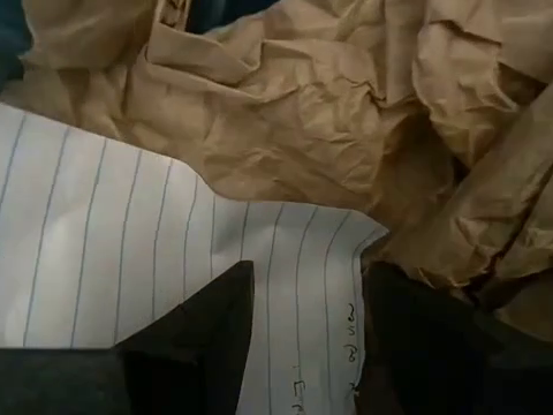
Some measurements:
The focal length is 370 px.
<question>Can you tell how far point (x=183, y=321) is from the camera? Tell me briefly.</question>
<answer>Depth: 66 mm.</answer>
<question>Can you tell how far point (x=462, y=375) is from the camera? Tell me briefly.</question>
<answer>Depth: 55 mm.</answer>
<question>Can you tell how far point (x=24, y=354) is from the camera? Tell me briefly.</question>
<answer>Depth: 34 mm.</answer>
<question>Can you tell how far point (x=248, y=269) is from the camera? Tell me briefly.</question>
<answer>Depth: 96 mm.</answer>
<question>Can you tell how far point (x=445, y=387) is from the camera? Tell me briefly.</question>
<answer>Depth: 58 mm.</answer>
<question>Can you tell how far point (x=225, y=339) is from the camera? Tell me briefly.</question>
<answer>Depth: 68 mm.</answer>
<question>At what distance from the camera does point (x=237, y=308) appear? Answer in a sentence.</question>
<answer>The depth is 79 mm.</answer>
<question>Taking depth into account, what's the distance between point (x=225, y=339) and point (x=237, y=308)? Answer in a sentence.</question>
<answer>I get 11 mm.</answer>
